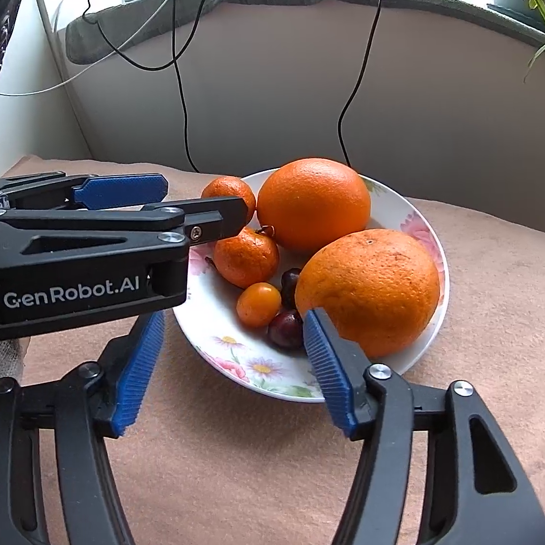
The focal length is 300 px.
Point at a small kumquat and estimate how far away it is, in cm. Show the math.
Pixel: (258, 304)
Edges: (243, 290), (272, 319)
Size in pixels = √((272 - 243)² + (319 - 290)²) = 41 px
Real size ≈ 2.3 cm
Depth = focal length · real size / size in pixels = 300 · 2.3 / 41 = 16.8 cm
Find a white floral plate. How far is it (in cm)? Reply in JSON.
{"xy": [258, 375], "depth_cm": 13.5}
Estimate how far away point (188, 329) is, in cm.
15.2
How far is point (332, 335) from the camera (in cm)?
8.8
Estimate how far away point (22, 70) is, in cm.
36.5
